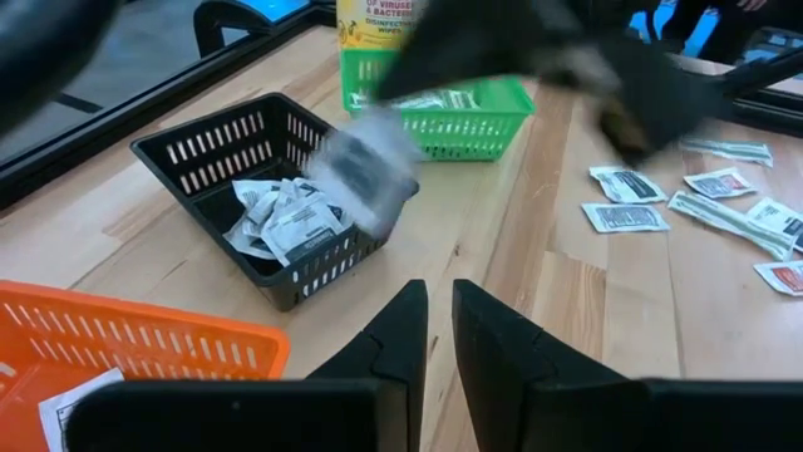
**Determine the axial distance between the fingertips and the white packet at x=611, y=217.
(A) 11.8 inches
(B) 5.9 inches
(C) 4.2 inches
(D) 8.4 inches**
(D)

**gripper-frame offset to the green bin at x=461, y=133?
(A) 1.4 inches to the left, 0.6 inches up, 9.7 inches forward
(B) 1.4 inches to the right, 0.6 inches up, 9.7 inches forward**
(B)

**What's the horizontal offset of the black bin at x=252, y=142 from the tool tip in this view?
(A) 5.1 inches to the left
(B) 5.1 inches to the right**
(A)

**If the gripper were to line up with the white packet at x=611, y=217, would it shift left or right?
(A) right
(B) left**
(A)

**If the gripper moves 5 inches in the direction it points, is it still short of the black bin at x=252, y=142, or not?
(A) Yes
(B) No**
(A)

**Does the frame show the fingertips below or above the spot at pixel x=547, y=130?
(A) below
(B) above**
(A)

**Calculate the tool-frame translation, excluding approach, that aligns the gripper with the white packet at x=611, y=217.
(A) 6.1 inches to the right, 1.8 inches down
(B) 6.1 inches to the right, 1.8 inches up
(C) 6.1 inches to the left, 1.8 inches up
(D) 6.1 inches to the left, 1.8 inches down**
(A)

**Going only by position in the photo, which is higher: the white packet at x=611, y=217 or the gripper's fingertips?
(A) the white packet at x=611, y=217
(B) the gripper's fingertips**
(A)

